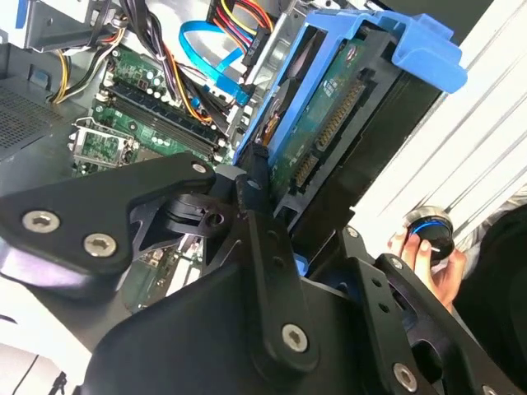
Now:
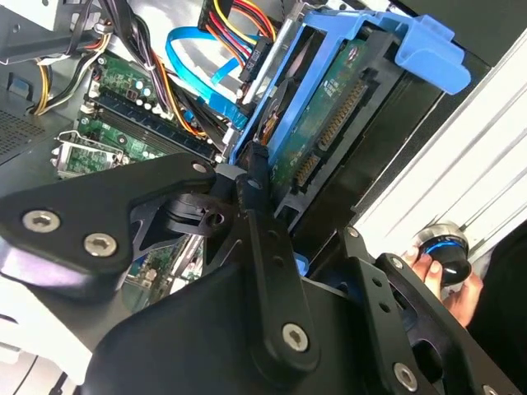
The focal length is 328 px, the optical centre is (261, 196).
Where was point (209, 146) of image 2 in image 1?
[213, 132]
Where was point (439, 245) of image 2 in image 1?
[425, 225]
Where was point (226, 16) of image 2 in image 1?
[231, 11]
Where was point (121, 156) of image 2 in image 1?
[132, 142]
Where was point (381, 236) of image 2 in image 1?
[372, 218]
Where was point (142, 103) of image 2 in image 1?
[152, 92]
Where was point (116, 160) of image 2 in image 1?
[127, 145]
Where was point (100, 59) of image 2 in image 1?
[114, 52]
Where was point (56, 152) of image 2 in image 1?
[73, 137]
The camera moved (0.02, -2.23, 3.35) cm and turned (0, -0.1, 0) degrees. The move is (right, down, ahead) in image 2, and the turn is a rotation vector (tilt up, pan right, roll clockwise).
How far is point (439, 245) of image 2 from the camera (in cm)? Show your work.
Match in image 1: (425, 225)
Lens distortion: small
Corrected for the turn = (425, 225) rotated by (0, 0.1, 0) degrees = (426, 225)
Parallax in y = 225 − 245 = -20 px
Pixels from centre = 225 − 196 = 29 px
Depth = (focal length × move down − pixels from centre × move ahead) ÷ parallax = (328 × (-2.23) − 29 × 3.35) ÷ (-20) = (-731.44 − 97.15) ÷ (-20) = -828.59 ÷ (-20) = 41.4 cm
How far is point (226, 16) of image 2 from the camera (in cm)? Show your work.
Match in image 1: (231, 11)
Lens distortion: small
Corrected for the turn = (231, 11) rotated by (0, 0.1, 0) degrees = (232, 11)
Parallax in x = 232 − 226 = 6 px, too small to triangulate
Estimated depth ≈ 19.0 cm
